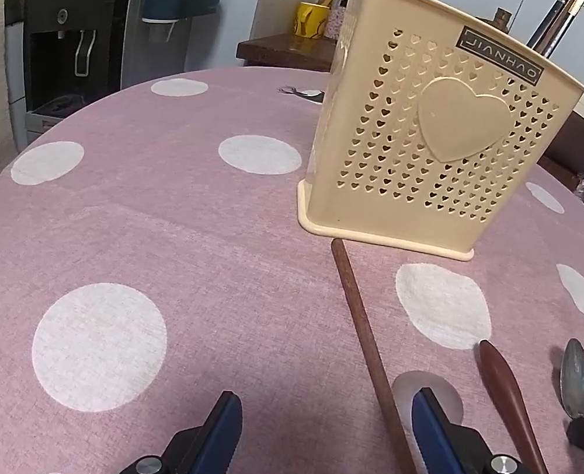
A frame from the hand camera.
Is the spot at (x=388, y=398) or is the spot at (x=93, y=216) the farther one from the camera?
spot at (x=93, y=216)
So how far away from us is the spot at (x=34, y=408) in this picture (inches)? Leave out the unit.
4.3
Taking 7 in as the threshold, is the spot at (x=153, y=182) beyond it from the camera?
Yes.
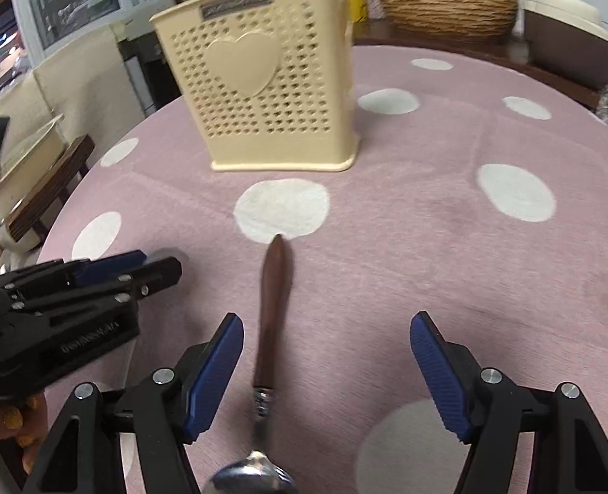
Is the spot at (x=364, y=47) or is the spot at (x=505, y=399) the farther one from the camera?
spot at (x=364, y=47)
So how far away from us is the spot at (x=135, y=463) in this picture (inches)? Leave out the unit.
4.4
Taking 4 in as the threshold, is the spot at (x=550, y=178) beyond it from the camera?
Yes.
